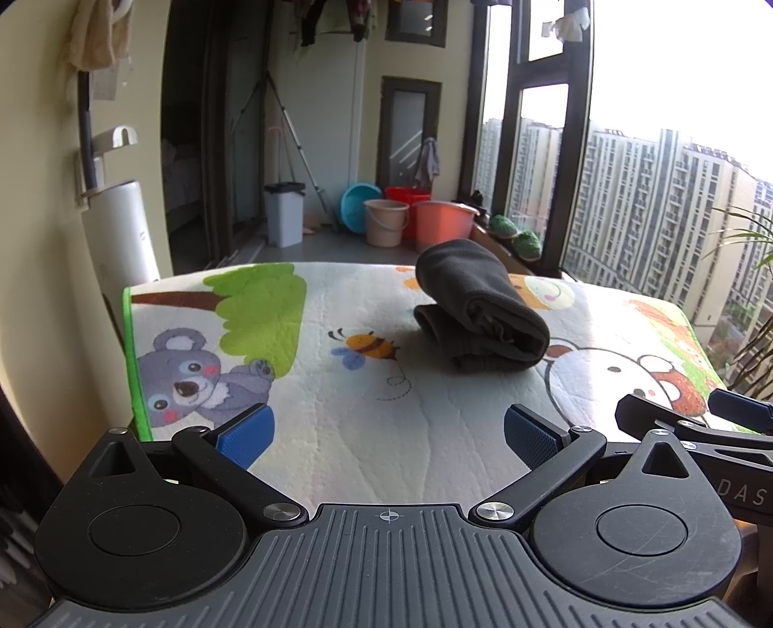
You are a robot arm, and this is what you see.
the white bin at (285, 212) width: 23.4 centimeters
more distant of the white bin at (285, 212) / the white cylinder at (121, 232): the white bin
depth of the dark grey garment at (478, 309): 31.8 centimeters
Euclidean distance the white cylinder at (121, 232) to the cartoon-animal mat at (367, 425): 56.7 centimeters
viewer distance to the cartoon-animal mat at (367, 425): 27.7 centimeters
